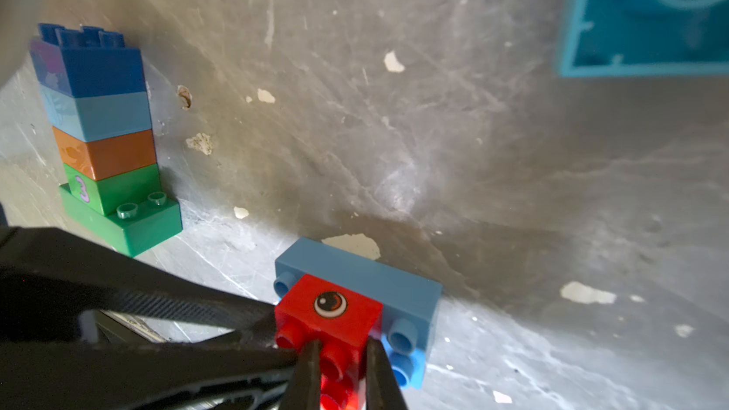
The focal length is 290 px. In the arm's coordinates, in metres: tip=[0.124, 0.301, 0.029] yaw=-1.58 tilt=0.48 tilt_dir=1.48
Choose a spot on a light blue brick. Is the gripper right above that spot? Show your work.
Light blue brick: at (91, 119)
Going straight down, the gripper lands at: (339, 356)
Offset right in the picture ≈ -0.123 m
Offset up in the picture ≈ 0.058 m
Picture right, in the arm's axes = (cos(yaw), sin(yaw)) = (cos(-1.58), sin(-1.58)) = (-0.009, -1.000)
Picture up, in the arm's axes = (-sin(yaw), cos(yaw)) = (1.000, -0.009)
Move = offset right · picture right + offset up · picture up = -0.123 · (-0.009, -1.000) + 0.058 · (1.000, -0.009) = (0.059, 0.122) m
Goal = tip + move = (0.124, 0.301) + (0.059, 0.122) = (0.183, 0.423) m
Distance to move = √(0.059² + 0.122²) = 0.136 m
Lined up (within 0.02 m)? 0.136 ≥ 0.02, so no
